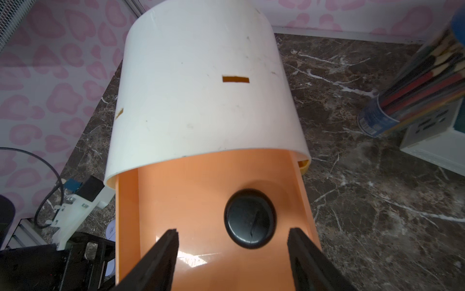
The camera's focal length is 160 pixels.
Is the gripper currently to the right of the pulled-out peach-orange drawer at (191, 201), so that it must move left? Yep
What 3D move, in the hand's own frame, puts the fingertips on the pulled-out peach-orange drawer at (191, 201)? Left 4.4 cm, down 4.3 cm, forward 7.2 cm
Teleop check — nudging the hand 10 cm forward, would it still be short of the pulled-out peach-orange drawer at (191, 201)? Nope
